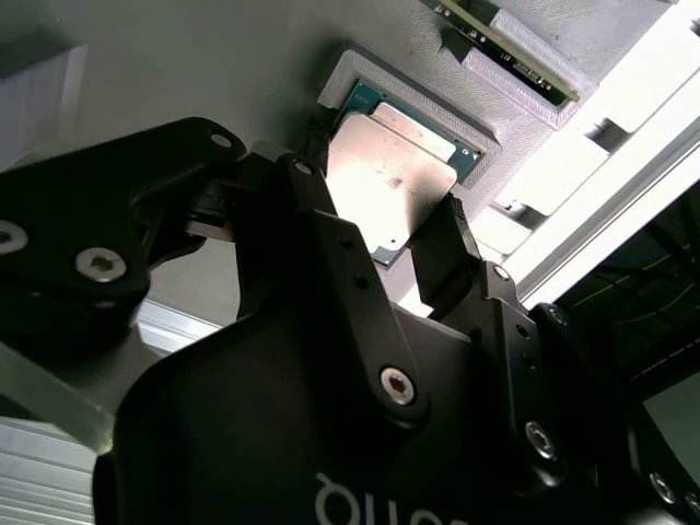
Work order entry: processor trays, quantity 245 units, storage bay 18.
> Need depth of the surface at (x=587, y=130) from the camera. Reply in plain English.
About 152 mm.
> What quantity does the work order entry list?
245 units
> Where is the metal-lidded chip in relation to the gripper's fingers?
The chip is between the tips of the gripper's black fingers.
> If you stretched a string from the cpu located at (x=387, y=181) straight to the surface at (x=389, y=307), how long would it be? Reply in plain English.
Looks like 73 mm.
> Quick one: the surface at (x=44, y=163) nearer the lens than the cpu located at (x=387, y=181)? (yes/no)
Yes.
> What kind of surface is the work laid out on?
It is laid out on a plain grey work surface.
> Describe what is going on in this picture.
A black robotic gripper reaches toward a computer processor with a shiny metal lid and a green board edge. The processor sits at a grey holder, and another grey holder with a thin circuit board is nearby. Bright metal rails run along the right side, with a dark area beyond them.
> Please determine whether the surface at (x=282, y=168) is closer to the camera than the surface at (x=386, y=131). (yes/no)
Yes.
